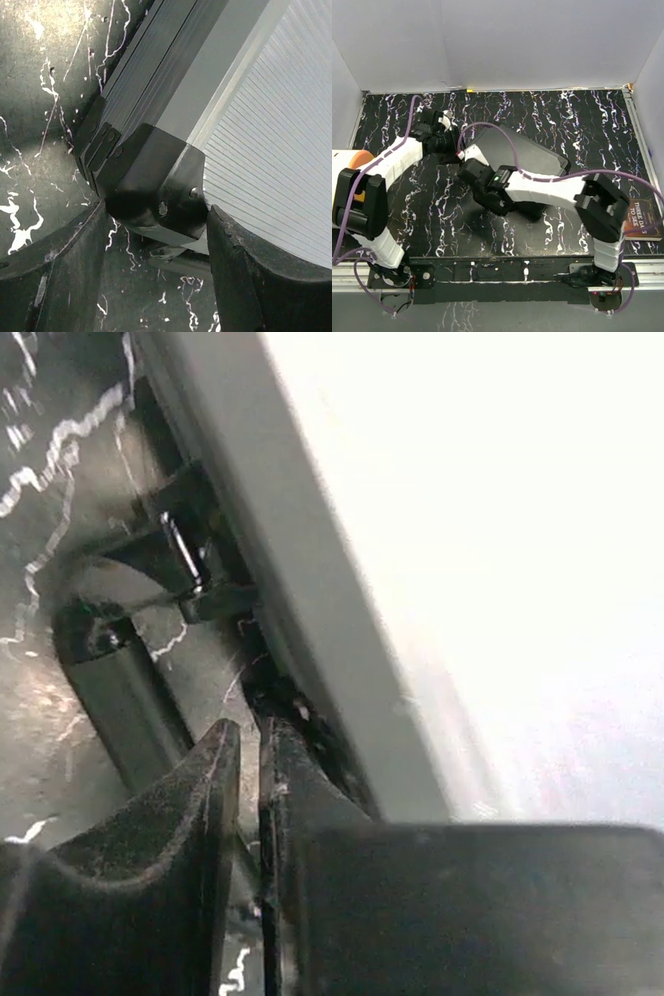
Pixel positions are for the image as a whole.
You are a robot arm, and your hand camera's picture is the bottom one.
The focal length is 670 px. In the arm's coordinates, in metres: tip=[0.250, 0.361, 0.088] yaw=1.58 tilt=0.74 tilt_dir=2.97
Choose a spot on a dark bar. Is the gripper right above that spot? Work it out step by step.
Dark bar: pixel (135, 695)
Where the gripper would land: (219, 678)
Error right in the picture ≈ -0.025 m
Error up in the picture ≈ 0.001 m
Picture right, in the arm's axes = (cos(yaw), sin(yaw)) = (cos(1.58), sin(1.58)) = (-0.009, 1.000)
Picture up, in the arm's axes = (-sin(yaw), cos(yaw)) = (-1.000, -0.009)
Move = error right · picture right + error up · picture up = -0.025 · (-0.009, 1.000) + 0.001 · (-1.000, -0.009) = (-0.001, -0.025) m
Goal = tip + move = (0.250, 0.361) + (-0.001, -0.025) = (0.249, 0.336) m
Length of the move = √((-0.001)² + (-0.025)²) = 0.025 m
Lined up (within 0.02 m)? 0.025 ≥ 0.02, so no
